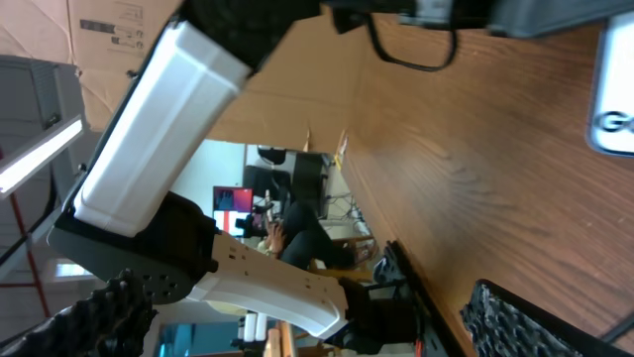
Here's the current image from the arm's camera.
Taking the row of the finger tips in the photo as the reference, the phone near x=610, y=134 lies above it.
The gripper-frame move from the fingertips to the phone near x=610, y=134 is 12.2 cm to the right, 3.3 cm up and 5.6 cm forward.
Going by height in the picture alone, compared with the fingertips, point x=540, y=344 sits lower.
